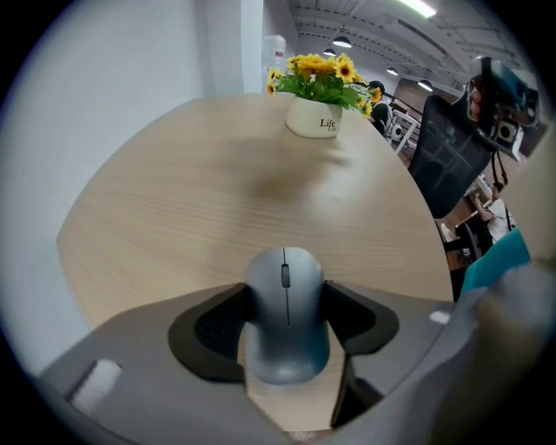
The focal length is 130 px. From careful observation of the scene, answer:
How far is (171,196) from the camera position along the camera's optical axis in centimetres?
14.5

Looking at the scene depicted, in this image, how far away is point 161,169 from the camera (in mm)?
176

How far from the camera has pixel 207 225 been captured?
128 millimetres

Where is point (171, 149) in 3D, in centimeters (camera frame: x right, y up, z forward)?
(-22.5, 14.8, 21.1)

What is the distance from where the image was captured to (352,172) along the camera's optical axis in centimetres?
20.5

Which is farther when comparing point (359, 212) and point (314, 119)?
point (314, 119)

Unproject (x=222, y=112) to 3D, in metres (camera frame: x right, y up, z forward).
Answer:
(-0.188, 0.365, 0.350)

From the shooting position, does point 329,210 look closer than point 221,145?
Yes

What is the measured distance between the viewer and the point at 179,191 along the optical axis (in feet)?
0.496

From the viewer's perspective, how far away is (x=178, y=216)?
130mm

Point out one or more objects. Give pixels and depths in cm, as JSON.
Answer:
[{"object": "grey computer mouse", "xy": [285, 340], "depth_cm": 6.4}]

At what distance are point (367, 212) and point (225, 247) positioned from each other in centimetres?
17.8

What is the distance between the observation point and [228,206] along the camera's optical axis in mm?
144

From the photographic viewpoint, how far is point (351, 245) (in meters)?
0.129

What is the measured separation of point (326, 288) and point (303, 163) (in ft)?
0.608

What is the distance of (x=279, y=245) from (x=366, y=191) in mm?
164

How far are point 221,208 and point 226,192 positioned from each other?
25mm

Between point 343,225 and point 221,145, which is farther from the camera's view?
point 221,145
